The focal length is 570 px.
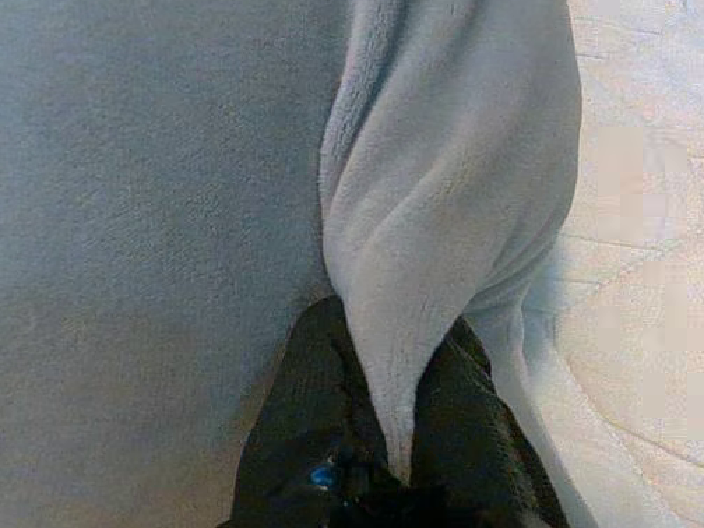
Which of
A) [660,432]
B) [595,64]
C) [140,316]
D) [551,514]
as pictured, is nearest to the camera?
[551,514]

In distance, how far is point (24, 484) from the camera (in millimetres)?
80

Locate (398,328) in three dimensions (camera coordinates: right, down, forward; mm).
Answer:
(6, 8, 72)

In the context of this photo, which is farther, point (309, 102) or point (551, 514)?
point (309, 102)

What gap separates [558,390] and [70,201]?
0.514ft

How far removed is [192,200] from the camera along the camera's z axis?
83mm

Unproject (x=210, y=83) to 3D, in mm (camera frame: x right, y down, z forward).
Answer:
(-21, -27, 84)

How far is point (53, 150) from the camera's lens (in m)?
0.08

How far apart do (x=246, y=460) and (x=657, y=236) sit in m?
0.18

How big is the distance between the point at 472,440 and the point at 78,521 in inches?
2.40

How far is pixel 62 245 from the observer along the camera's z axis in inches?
3.03

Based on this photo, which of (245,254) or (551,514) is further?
(245,254)

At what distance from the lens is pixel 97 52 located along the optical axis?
7.9 centimetres

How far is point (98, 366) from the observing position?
8.0 centimetres

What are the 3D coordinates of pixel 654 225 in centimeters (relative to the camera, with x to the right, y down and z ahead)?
(10.7, -1.4, 20.5)

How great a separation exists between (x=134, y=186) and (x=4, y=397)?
0.115 feet

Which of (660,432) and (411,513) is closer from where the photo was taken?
(411,513)

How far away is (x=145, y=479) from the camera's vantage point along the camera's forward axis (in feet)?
0.28

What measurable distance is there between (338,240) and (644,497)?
13.4 centimetres

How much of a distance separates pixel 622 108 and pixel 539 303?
0.10 meters

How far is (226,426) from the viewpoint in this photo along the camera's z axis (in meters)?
0.09

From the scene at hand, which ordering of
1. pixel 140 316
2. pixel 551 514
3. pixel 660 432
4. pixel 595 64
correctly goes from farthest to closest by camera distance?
pixel 595 64
pixel 660 432
pixel 140 316
pixel 551 514

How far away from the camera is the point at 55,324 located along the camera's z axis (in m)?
0.08
